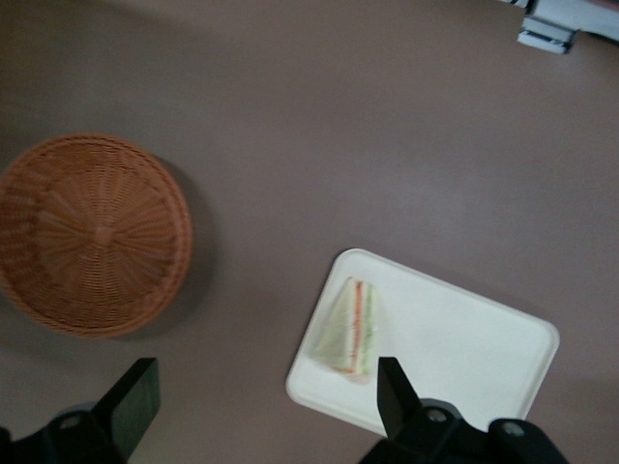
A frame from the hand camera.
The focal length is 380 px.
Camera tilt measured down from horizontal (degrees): 87°
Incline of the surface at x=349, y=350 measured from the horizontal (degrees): 1°
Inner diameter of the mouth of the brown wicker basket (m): 0.273 m
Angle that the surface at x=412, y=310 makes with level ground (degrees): 1°
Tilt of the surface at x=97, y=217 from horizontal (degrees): 2°
